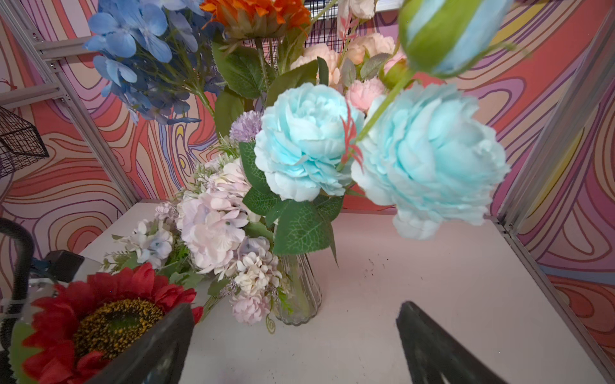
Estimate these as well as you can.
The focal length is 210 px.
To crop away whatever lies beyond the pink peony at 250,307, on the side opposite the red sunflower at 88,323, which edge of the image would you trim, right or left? right
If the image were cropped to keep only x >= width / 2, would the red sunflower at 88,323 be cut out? yes
